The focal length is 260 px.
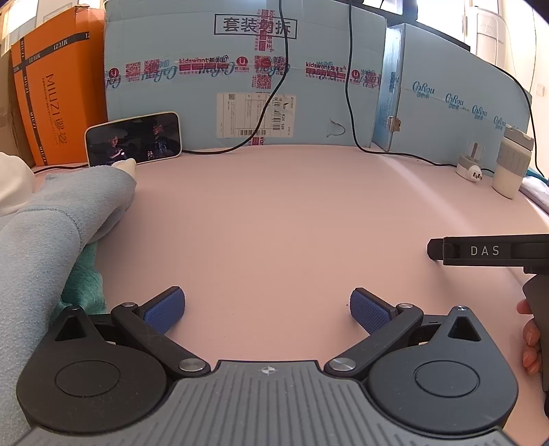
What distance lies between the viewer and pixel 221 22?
0.935 ft

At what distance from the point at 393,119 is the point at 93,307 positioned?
1.735 feet

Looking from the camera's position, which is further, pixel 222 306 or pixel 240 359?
pixel 222 306

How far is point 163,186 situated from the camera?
284 millimetres

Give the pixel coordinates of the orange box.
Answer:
[58,93]

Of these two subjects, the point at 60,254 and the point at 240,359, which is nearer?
the point at 60,254

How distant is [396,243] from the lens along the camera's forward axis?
21.4 centimetres

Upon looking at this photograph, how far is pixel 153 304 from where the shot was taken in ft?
0.351

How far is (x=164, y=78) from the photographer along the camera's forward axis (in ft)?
1.027

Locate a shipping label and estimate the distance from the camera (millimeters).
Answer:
(256,115), 385 millimeters

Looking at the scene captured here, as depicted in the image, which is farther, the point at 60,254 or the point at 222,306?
the point at 222,306

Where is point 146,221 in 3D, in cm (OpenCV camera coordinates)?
(-11.2, -0.7, 22.4)

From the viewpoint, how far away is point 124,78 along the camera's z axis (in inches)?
11.50

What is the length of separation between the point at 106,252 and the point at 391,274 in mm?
232

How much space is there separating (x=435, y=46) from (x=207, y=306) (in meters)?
0.576

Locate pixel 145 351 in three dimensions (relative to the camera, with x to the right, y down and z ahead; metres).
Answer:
(-0.037, 0.038, 0.067)

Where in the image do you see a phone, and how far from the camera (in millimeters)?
[134, 139], 329 millimeters

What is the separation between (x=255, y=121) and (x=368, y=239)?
0.276 meters

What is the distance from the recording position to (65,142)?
34.1 cm

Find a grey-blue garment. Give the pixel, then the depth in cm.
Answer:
(51, 223), 8.0 cm

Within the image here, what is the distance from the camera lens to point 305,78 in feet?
1.196
